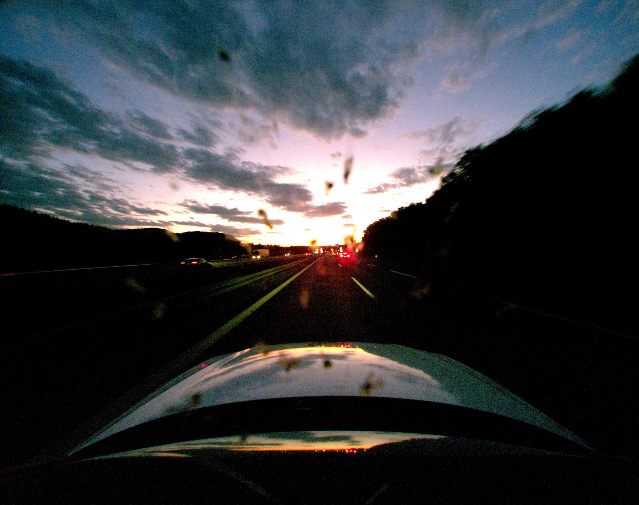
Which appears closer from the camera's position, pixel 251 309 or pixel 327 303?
pixel 251 309

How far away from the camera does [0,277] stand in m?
15.6

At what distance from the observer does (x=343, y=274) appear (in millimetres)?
16393

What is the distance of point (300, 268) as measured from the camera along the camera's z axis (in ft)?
78.1

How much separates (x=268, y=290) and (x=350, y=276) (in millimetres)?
6321

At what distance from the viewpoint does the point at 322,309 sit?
21.0 feet

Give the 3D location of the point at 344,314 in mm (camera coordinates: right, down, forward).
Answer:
(503, 1533, 5901)

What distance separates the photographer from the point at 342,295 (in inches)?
332

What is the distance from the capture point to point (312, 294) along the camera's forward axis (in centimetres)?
881

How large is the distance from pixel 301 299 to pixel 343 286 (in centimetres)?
330

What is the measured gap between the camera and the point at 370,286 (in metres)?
10.5

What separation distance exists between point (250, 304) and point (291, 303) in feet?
4.08

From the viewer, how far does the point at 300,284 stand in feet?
38.1

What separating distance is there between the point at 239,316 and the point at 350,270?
47.5 ft

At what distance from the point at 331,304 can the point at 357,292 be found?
2.24m

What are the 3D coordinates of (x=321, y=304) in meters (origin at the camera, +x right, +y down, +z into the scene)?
(-0.06, 1.54, 6.98)

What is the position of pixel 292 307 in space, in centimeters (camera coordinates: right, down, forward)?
(-86, 155, 663)

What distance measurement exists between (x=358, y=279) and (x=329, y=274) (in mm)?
3481

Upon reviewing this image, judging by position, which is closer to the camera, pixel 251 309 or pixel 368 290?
pixel 251 309

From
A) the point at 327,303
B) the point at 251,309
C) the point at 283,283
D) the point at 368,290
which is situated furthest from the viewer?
the point at 283,283

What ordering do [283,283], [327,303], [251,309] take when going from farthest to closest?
1. [283,283]
2. [327,303]
3. [251,309]

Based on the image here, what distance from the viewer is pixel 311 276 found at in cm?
1519

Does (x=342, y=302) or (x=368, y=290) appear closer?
(x=342, y=302)
